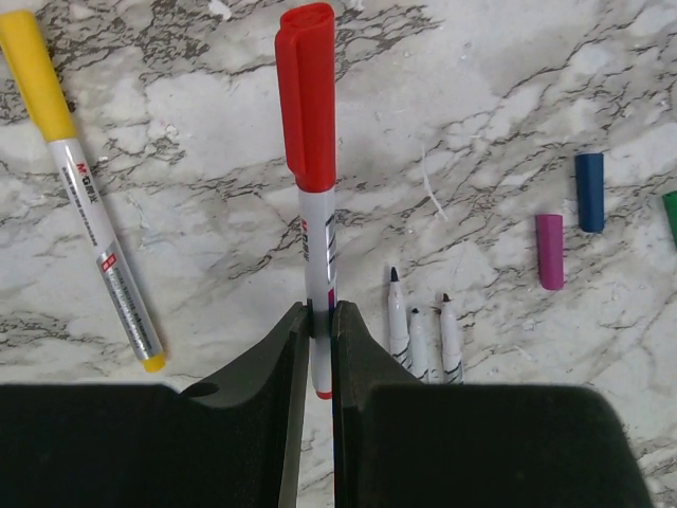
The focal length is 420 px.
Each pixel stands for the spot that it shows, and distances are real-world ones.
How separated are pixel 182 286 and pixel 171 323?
0.71 inches

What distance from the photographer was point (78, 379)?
181 millimetres

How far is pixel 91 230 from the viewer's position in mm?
158

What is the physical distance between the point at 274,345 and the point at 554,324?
0.636ft

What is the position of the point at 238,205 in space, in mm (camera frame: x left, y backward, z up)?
(45, -179, 23)

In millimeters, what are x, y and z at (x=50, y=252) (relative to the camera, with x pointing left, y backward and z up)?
(118, -166, 3)

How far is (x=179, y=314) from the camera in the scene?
0.185 meters

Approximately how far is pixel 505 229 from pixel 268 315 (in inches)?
5.00

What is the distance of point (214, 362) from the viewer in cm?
19.4

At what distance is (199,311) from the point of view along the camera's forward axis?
187 mm

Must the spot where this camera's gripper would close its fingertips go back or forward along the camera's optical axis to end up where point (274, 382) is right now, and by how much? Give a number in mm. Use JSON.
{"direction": "back", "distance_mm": 70}

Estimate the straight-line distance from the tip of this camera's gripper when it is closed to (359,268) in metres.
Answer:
0.054

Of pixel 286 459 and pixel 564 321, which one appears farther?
pixel 564 321

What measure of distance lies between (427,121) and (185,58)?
0.346ft

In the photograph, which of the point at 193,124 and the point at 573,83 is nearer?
the point at 193,124

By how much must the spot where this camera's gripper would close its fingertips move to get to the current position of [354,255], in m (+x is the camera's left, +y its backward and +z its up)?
(-0.013, -0.048, 0.020)

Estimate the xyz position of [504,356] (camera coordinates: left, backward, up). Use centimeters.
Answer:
(-9.1, -23.4, -5.5)

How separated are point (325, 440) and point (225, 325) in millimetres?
84

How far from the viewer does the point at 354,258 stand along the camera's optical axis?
198mm

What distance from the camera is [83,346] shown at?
0.585ft

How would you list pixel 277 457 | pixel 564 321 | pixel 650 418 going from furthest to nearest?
1. pixel 650 418
2. pixel 564 321
3. pixel 277 457

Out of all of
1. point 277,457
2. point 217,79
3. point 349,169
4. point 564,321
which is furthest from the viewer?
point 564,321

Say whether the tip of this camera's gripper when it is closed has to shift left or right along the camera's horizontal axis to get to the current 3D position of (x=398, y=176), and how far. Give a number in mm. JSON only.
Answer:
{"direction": "right", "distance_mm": 33}

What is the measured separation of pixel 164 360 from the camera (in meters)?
0.185

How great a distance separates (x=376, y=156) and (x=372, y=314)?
7.7cm

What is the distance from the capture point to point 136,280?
17.7 centimetres

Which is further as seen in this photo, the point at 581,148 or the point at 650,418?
the point at 650,418
